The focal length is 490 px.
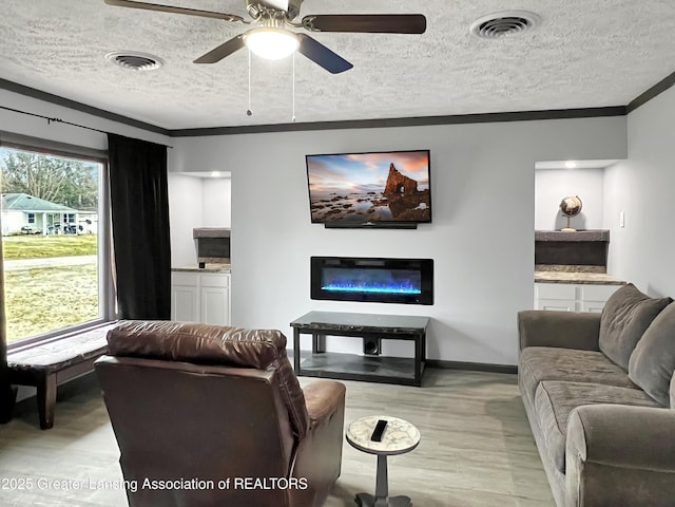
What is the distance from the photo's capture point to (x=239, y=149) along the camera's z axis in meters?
5.34

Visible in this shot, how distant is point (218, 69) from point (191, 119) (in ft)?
5.98

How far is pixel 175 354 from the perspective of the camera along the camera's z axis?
191 cm

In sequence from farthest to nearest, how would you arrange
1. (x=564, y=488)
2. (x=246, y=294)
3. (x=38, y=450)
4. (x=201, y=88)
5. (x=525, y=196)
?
(x=246, y=294), (x=525, y=196), (x=201, y=88), (x=38, y=450), (x=564, y=488)

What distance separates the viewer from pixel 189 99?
13.5 feet

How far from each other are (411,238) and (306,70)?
6.96 feet

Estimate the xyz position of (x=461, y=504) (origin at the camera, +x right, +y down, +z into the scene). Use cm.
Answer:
(64, 129, 252)

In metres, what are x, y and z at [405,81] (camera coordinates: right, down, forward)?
(0.49, -1.25, 3.55)

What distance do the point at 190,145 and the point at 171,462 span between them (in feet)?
13.6

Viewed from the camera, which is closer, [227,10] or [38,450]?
[227,10]

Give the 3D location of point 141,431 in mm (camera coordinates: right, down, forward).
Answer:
(-829, 753, 2070)

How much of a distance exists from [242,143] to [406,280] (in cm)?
231

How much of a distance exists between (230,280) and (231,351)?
3.69 metres

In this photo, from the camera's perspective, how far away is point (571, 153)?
4.48m

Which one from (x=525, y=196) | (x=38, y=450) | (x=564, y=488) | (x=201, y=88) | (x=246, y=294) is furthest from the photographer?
(x=246, y=294)

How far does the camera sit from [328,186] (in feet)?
16.2

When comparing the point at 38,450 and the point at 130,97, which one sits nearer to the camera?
the point at 38,450

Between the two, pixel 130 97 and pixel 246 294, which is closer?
pixel 130 97

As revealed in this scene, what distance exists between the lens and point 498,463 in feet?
9.66

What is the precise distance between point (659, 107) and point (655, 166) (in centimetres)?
43

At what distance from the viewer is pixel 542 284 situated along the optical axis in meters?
4.61

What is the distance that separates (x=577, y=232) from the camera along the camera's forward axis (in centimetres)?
501

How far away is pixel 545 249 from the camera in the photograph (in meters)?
5.22
